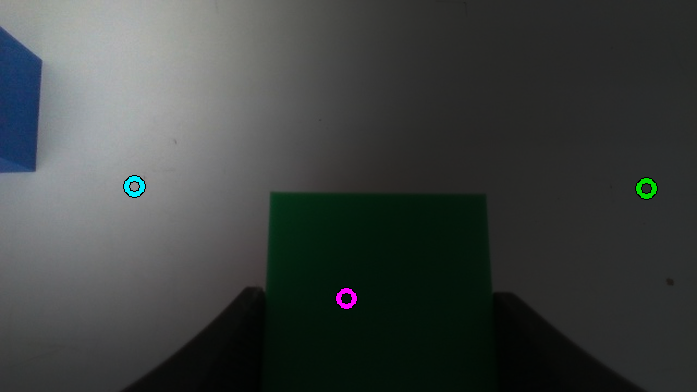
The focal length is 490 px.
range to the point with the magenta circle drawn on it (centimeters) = 11.7
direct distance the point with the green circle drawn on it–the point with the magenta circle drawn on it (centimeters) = 17.4
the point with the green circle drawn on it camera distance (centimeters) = 22.2
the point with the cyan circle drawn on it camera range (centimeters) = 20.8
